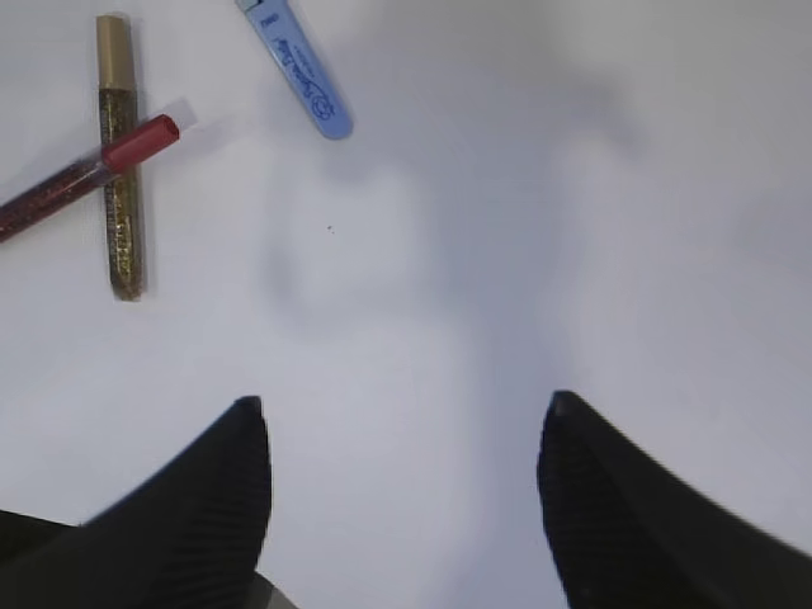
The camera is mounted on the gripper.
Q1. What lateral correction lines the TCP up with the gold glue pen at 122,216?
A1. left 127mm

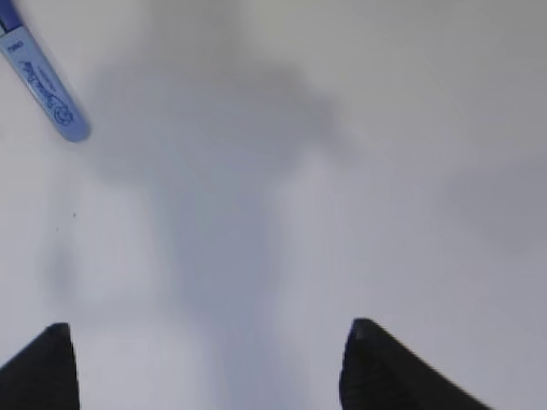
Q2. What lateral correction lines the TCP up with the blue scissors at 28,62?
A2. left 96mm

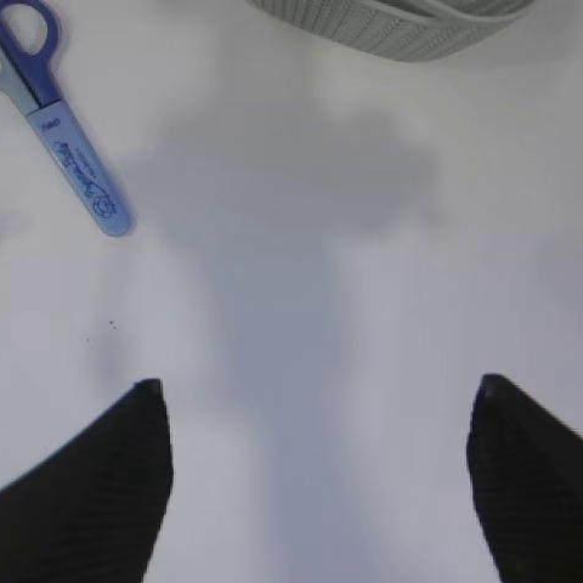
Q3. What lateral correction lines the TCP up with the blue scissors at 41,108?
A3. left 127mm

